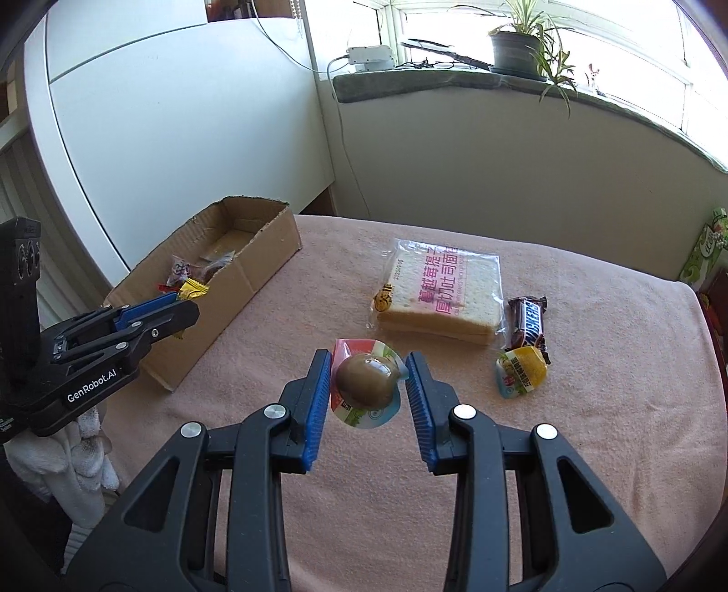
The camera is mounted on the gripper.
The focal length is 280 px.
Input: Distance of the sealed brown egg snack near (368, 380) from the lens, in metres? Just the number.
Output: 0.109
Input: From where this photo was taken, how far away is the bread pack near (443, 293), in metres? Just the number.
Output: 0.227
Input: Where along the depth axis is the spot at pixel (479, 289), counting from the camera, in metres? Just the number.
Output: 0.226
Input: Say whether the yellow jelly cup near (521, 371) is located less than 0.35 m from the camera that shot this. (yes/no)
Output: yes
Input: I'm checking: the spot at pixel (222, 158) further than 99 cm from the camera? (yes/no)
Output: no
